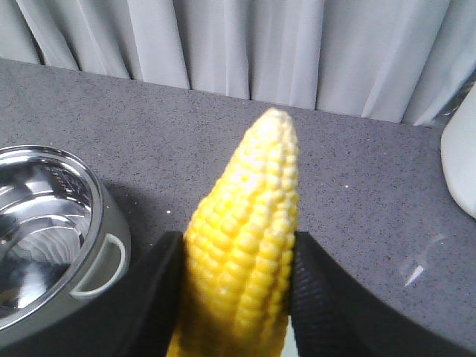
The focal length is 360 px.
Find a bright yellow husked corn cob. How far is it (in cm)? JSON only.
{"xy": [239, 236], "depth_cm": 10.6}
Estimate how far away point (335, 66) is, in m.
0.628
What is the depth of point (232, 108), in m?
0.702
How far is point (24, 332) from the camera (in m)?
0.369
